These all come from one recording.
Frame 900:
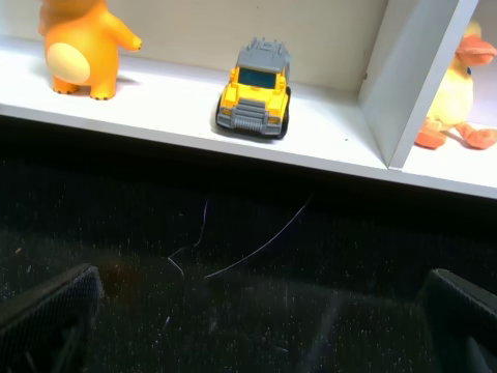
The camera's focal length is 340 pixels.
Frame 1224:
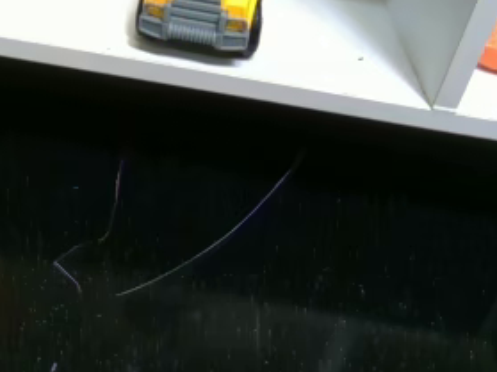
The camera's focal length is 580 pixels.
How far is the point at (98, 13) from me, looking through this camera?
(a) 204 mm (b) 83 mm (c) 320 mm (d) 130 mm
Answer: c
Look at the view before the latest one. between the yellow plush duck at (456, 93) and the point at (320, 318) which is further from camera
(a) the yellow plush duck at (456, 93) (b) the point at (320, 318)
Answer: a
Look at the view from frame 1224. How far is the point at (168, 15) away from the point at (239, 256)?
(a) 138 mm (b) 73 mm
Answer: a
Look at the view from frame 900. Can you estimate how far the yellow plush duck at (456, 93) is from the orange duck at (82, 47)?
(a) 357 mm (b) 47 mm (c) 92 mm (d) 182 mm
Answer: a
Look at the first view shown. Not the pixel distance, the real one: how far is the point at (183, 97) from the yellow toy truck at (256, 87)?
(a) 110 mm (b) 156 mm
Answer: a
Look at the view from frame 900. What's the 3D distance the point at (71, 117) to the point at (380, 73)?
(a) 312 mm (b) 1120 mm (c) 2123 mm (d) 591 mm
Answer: a
